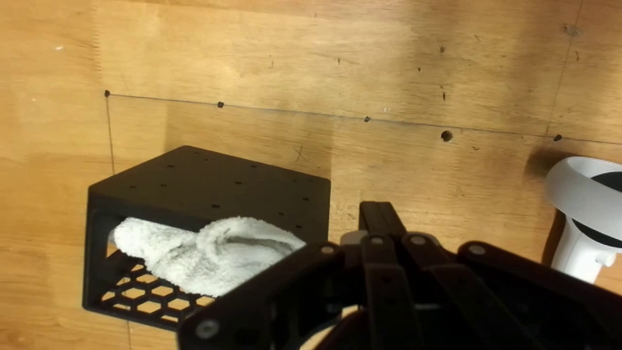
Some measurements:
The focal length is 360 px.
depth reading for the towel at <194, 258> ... 239 mm
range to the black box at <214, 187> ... 240 mm
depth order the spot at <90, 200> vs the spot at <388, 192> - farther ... the spot at <388, 192>
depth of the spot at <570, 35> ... 277 mm
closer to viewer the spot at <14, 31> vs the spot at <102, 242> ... the spot at <102, 242>
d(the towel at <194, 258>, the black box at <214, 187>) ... 49 mm
